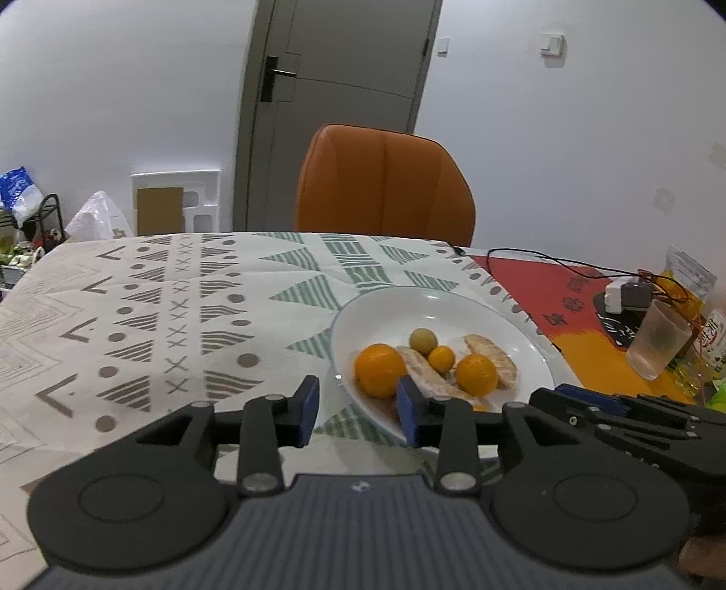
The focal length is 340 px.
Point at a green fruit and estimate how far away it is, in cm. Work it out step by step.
Pixel: (423, 340)
Edges: (411, 333), (435, 348)
Span in pixels = sqrt((435 - 411)**2 + (348 - 333)**2) = 28 px
True span ~ 2.6 cm
Distance from the camera = focal length * true span / span in pixels = 340 * 2.6 / 28 = 31.6 cm
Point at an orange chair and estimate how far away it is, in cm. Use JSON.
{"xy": [386, 186], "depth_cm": 79.5}
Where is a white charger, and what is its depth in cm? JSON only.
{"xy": [624, 295], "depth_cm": 48.9}
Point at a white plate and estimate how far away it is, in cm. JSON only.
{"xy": [454, 308], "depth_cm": 35.0}
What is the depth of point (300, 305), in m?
0.352
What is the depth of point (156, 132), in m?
1.221
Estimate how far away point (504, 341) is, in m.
0.324
